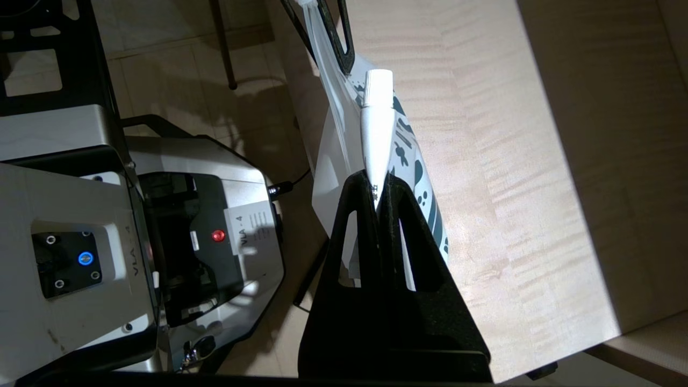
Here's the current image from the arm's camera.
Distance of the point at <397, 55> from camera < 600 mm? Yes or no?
Yes

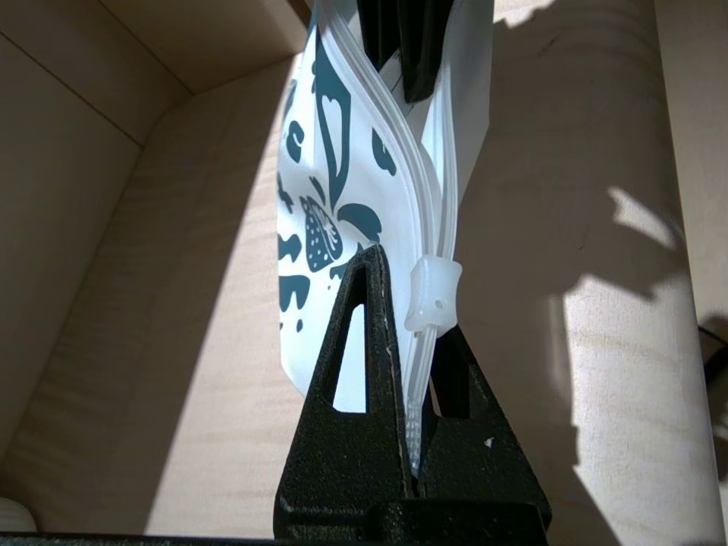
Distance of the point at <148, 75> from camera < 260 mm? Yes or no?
No

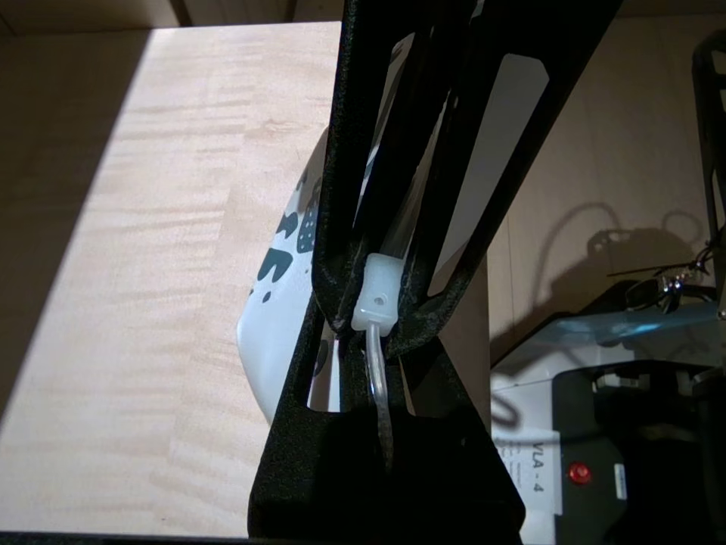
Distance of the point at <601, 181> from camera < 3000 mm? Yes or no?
Yes

